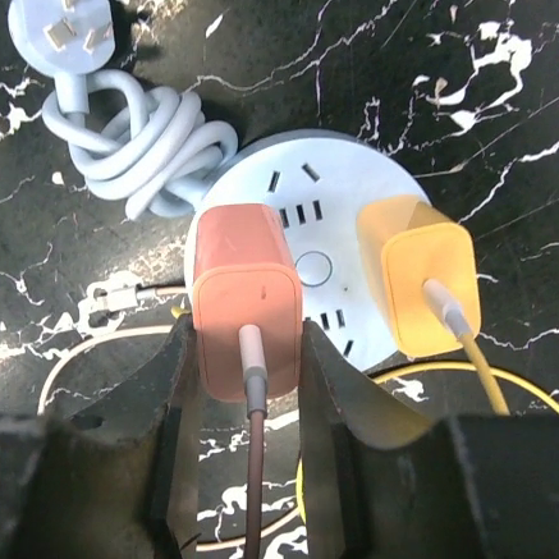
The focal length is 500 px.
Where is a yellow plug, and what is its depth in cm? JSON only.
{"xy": [412, 243], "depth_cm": 14.6}
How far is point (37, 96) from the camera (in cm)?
21.4
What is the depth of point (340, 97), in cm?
20.5
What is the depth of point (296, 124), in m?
0.21
